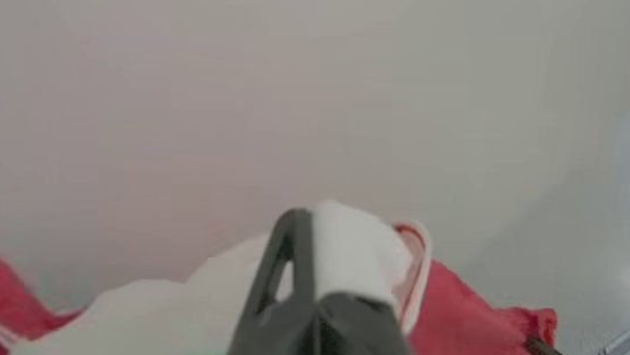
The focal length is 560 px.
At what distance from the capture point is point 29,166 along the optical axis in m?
0.391

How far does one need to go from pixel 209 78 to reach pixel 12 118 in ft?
0.423

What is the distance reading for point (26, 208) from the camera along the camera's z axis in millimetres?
413

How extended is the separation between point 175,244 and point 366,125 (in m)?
0.191

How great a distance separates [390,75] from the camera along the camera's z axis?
18.13 inches

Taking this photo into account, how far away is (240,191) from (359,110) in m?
0.120

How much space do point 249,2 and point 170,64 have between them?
6.7 cm

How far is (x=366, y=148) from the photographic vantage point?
50.4 cm

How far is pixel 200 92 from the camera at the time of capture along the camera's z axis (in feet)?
1.322

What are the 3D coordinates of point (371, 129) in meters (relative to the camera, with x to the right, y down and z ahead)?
(0.048, -0.042, 0.491)

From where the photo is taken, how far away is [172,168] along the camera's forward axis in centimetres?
43.9

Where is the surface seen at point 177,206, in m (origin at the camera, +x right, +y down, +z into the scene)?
(-0.111, 0.023, 0.464)

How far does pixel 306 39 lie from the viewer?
1.334 ft

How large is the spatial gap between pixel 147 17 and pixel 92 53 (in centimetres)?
4.1

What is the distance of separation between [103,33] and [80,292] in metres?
0.239

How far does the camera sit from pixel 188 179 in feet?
1.485

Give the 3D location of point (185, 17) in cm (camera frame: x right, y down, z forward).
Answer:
(-8.3, -10.2, 36.0)

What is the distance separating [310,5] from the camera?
1.279 ft
